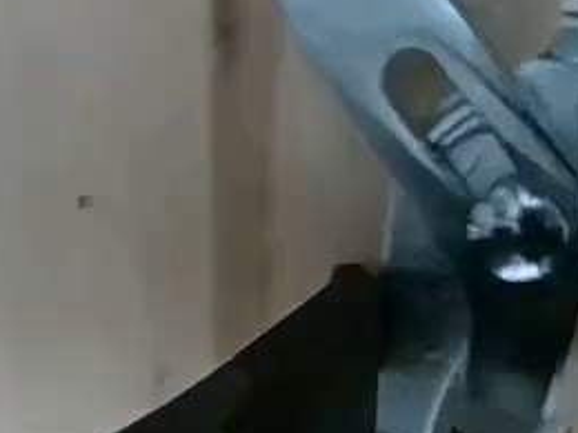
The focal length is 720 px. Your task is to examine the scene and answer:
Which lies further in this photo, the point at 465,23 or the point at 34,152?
the point at 34,152

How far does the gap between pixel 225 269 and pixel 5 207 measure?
37 millimetres

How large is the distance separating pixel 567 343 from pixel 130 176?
7.2 cm

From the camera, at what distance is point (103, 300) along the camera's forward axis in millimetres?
125

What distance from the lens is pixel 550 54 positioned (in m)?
0.097

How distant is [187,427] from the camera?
0.064 metres

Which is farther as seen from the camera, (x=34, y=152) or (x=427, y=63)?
(x=34, y=152)

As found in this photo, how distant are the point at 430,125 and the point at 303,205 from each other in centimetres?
2.5

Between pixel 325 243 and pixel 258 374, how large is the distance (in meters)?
0.043

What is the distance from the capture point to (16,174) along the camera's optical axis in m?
0.125

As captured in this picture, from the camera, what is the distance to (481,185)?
97 millimetres

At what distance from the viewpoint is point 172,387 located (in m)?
0.125

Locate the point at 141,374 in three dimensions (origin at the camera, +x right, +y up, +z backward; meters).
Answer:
(-0.023, -0.025, -0.126)

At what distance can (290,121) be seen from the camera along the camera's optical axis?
0.111 metres

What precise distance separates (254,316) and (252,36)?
4.4 cm

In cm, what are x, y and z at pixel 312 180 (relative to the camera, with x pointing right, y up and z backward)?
(0.4, 0.6, -11.2)

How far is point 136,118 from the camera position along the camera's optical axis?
118mm

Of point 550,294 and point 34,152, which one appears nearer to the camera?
point 550,294

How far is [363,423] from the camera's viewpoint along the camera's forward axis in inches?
3.60

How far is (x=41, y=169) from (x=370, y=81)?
0.182 ft

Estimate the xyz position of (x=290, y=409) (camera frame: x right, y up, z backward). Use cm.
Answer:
(0.1, -1.7, -6.5)
